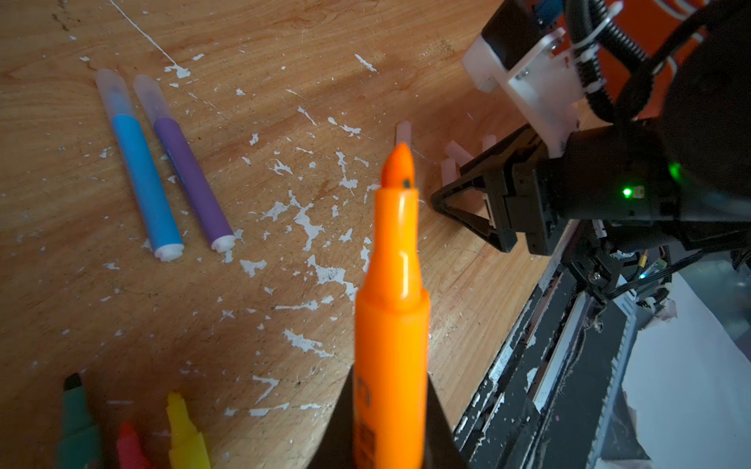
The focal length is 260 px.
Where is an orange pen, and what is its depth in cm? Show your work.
Position in the image: (392, 264)
Opposite edges: (355, 303), (430, 305)
Span in pixels = √((430 - 355)² + (305 - 303)²) = 75 px
Actual span ≈ 1.5 cm
Distance = focal length × actual span / span in pixels = 260 × 1.5 / 75 = 5.2 cm
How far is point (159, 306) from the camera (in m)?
0.16
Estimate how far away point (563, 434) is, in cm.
23.5
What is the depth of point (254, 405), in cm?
16.4
